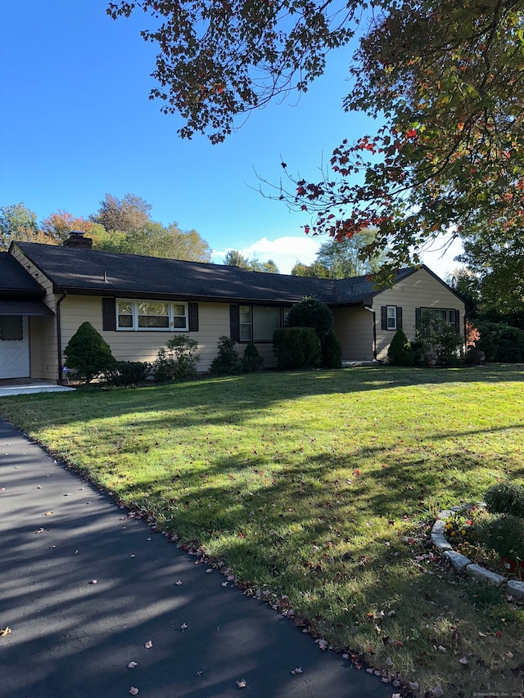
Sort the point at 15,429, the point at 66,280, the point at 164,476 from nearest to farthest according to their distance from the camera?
the point at 164,476 < the point at 15,429 < the point at 66,280

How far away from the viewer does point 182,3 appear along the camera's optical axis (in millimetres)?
4898

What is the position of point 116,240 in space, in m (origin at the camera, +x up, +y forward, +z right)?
(8.59, 34.16, -11.55)

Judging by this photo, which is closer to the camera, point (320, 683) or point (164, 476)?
point (320, 683)

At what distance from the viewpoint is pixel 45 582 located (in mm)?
2777

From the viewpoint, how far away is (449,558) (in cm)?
282

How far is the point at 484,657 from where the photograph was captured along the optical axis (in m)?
2.00

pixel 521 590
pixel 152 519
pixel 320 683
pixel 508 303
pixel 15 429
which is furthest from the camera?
pixel 508 303

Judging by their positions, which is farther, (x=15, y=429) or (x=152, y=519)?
(x=15, y=429)

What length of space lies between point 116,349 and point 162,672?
41.6 feet

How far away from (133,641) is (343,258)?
47483 millimetres

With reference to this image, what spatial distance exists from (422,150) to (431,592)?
3.25 m

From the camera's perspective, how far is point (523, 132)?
4027mm

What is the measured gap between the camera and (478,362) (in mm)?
19172

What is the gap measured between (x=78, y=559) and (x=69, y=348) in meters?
9.96

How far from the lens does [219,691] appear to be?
1.88 m

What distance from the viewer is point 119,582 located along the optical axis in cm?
276

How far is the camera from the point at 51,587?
2.71 metres

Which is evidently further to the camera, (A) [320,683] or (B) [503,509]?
(B) [503,509]

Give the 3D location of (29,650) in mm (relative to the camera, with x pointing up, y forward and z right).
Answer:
(-1519, 2166, -1170)

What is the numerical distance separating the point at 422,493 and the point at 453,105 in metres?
3.37

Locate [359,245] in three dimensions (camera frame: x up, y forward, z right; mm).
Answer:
(10903, 45062, 10259)

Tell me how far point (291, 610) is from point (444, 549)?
3.88 ft
